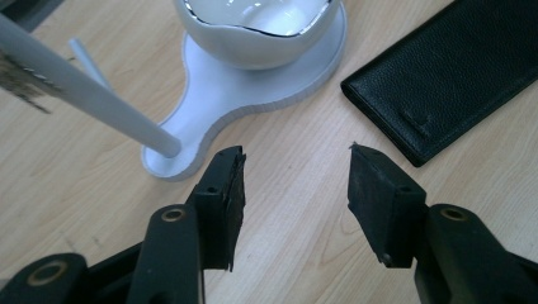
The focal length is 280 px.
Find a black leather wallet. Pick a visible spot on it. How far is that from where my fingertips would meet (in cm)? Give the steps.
Where the fingertips would meet: at (292, 170), depth ≈ 11.4 cm
Black leather wallet: at (459, 66), depth ≈ 22.1 cm
Ahead = object depth - fingertip depth = 22.1 - 11.4 = 10.7 cm
Right of the fingertips ≈ 14.5 cm
Down from the fingertips ≈ -7.7 cm
Total distance = √(ahead² + right² + down²) = √(10.7² + 14.5² + (-7.7)²) = 19.6 cm
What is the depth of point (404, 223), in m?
0.075
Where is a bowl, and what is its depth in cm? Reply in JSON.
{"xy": [256, 34], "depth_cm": 18.5}
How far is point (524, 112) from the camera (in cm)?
21.3
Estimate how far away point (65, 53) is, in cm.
34.5
